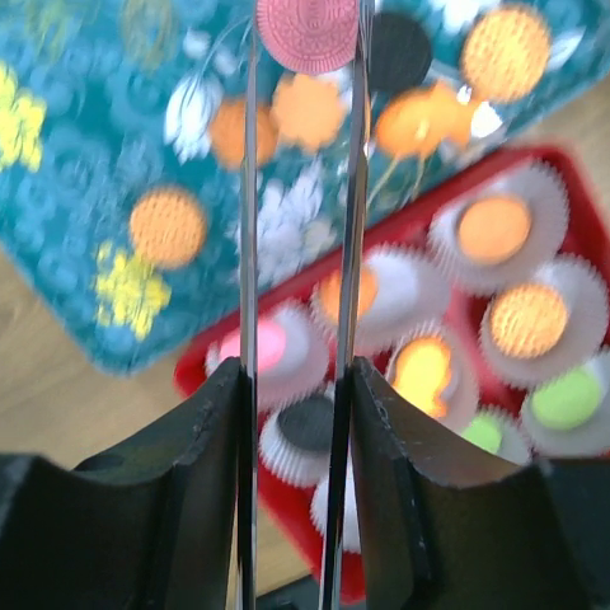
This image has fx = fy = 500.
Question: If the robot grabbed at the view's centre and missed the orange cookie located at 167,221, which way should the next attempt move, left or right?
Answer: Left

Question: If the gripper shifted slightly right, as seen from its camera, would its distance to the orange cookie located at 167,221 become larger or smaller?
Answer: Larger

Question: From the camera's view, which side of the gripper is the green cookie located at 568,400 on, left or right?
Answer: Right

Question: If you had to nudge the green cookie located at 568,400 out of the gripper's reach, which direction, left or right, in the camera frame would you nudge it?
Answer: Right

